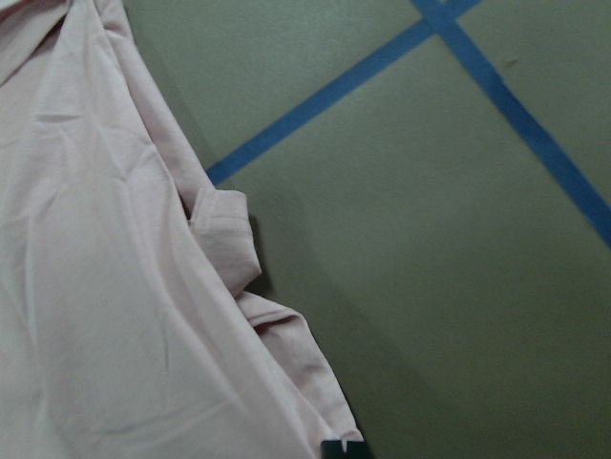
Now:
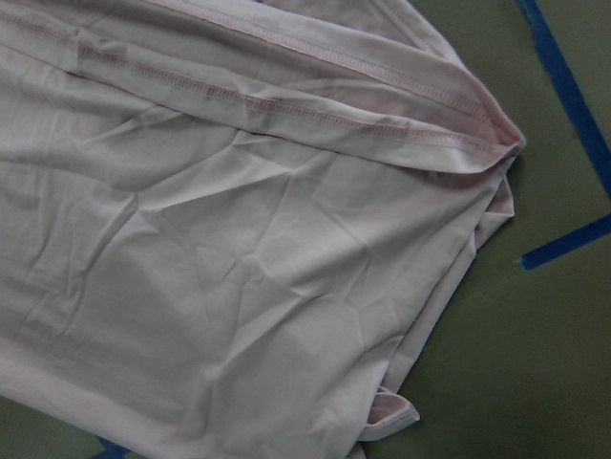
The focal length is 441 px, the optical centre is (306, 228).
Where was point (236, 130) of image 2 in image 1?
out of view
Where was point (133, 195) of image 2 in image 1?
out of view
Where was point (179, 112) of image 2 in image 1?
out of view
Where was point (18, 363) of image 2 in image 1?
out of view
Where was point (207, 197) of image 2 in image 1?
out of view
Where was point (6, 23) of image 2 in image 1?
out of view
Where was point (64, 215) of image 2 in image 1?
out of view
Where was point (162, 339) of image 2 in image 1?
out of view
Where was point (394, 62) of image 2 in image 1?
out of view
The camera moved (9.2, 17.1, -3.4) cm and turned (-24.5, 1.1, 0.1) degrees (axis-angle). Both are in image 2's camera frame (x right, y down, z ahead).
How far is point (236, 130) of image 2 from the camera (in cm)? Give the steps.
Match in image 1: out of view, so can't triangulate
Depth ≈ 26.0 cm
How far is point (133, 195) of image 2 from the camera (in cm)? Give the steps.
Match in image 1: out of view, so can't triangulate
Depth ≈ 28.3 cm
